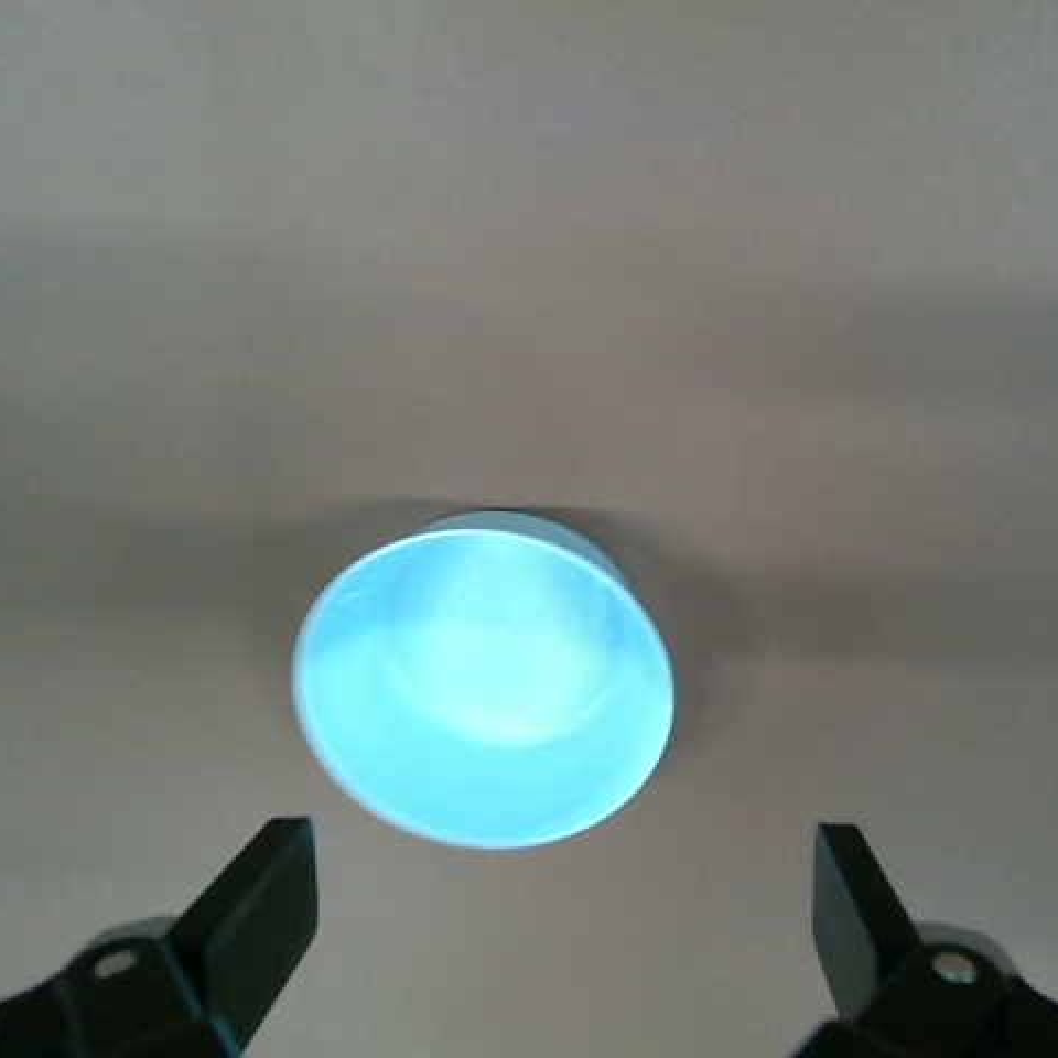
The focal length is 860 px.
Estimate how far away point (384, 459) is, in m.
0.29
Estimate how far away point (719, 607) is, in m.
0.31
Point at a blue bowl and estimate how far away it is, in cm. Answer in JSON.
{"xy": [483, 677], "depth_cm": 31.7}
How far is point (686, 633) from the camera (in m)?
0.31
